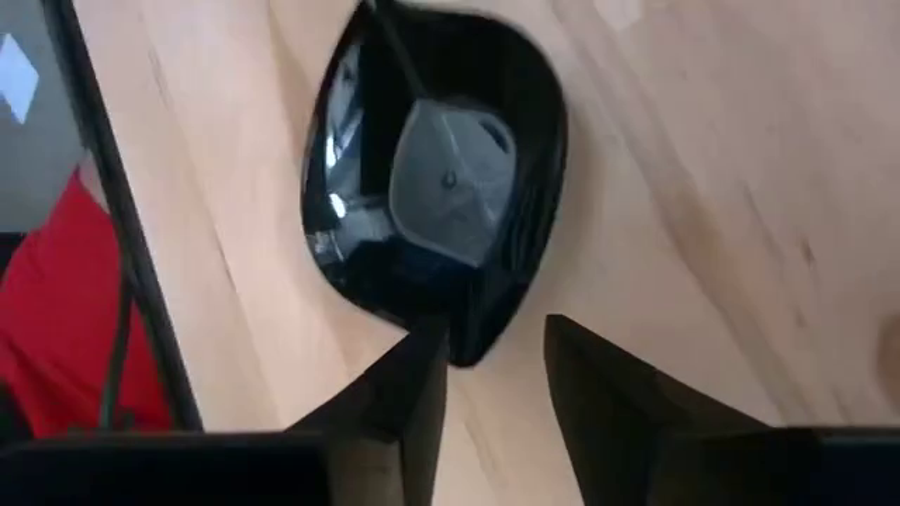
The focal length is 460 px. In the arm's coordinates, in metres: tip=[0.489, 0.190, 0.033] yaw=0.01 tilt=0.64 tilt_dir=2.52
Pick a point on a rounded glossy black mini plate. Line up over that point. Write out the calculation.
Rounded glossy black mini plate: pixel (438, 184)
Spot straight below the gripper: (519, 325)
Gap right in the image ≈ -0.019 m
Gap up in the image ≈ 0.037 m
Image right, in the arm's axes = (cos(yaw), sin(yaw)) = (cos(0.01), sin(0.01)) = (1.000, 0.010)
Image up, in the arm's axes = (-sin(yaw), cos(yaw)) = (-0.010, 1.000)
Move = gap right * image right + gap up * image up = -0.019 * (1.000, 0.010) + 0.037 * (-0.010, 1.000) = (-0.019, 0.037) m
New position = tip + move = (0.489, 0.190) + (-0.019, 0.037) = (0.470, 0.227) m
Length of the move = sqrt((-0.019)^2 + 0.037^2) = 0.042 m
Lined up before moving (within 0.02 m)? 0.042 >= 0.02, so no
